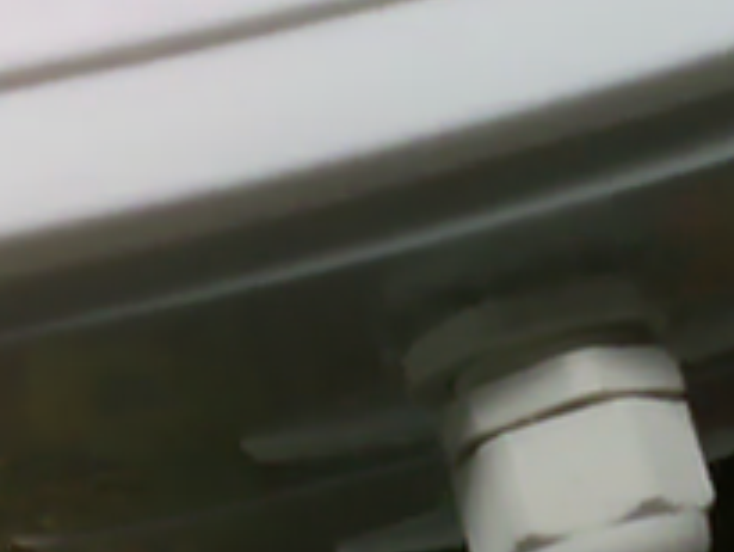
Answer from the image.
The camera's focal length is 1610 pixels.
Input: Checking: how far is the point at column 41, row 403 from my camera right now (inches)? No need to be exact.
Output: 7
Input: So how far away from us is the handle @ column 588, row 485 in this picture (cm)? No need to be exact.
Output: 17
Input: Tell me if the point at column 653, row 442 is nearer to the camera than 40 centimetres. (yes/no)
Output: yes
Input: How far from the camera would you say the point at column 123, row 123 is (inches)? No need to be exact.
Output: 6
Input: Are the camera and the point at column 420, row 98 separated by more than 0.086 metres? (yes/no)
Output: yes
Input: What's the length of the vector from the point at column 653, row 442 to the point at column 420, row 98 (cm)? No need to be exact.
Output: 5
